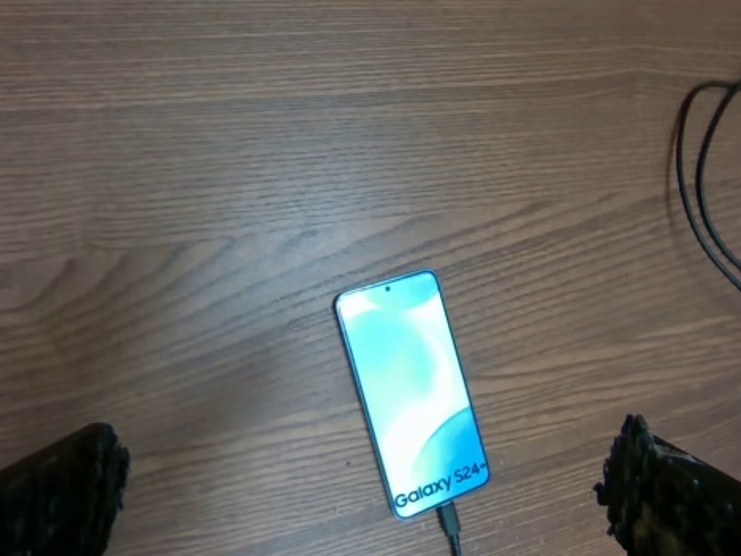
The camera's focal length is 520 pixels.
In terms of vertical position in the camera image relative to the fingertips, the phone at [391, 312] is further up.
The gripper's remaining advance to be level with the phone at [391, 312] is 233 mm.
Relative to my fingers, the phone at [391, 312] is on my right.
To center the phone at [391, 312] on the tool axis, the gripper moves 13 mm right and 107 mm down.
